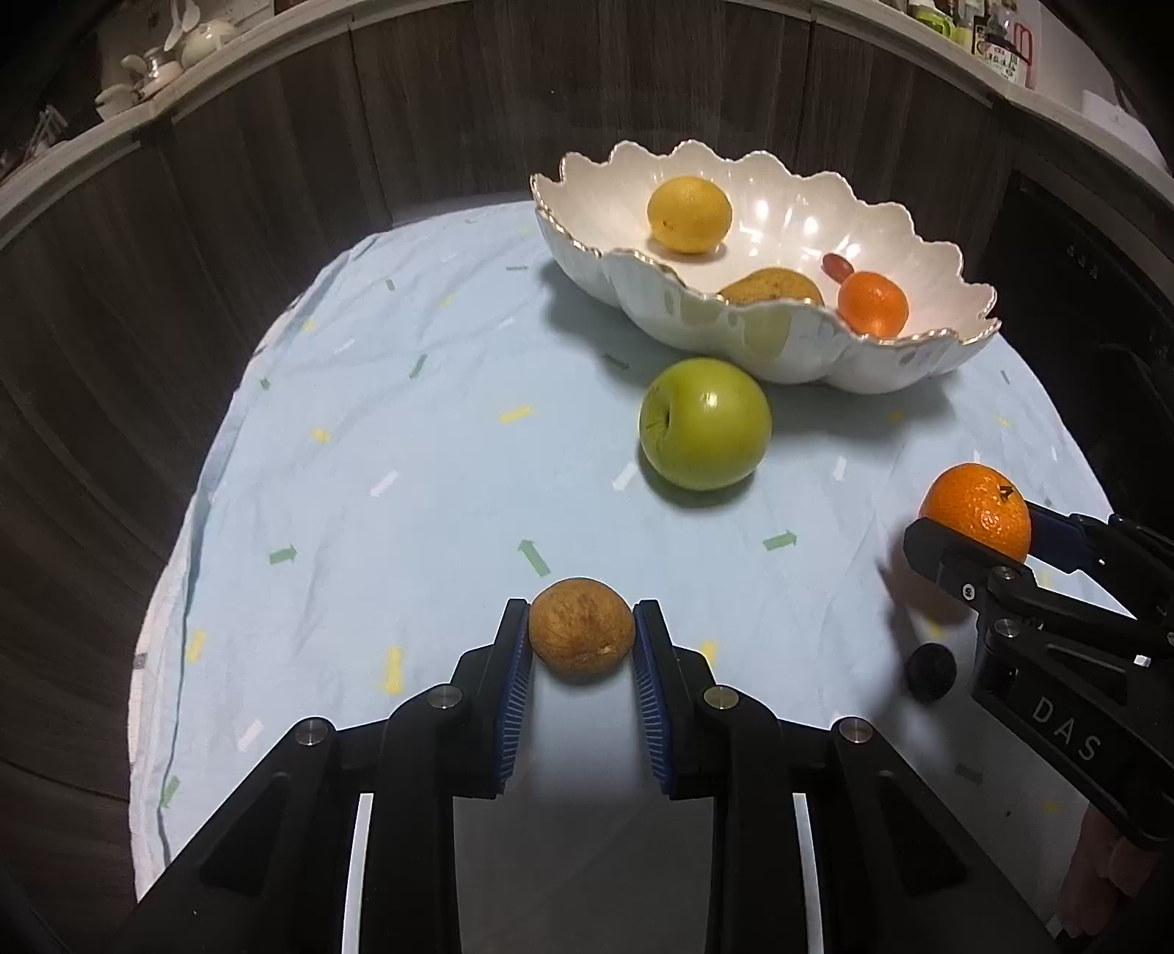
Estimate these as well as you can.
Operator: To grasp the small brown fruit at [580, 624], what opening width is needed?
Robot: approx. 2.5 cm
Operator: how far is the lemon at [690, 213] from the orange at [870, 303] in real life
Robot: approx. 12.0 cm
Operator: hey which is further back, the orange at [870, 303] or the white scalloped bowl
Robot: the white scalloped bowl
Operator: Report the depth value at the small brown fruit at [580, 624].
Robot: approx. 10.1 cm
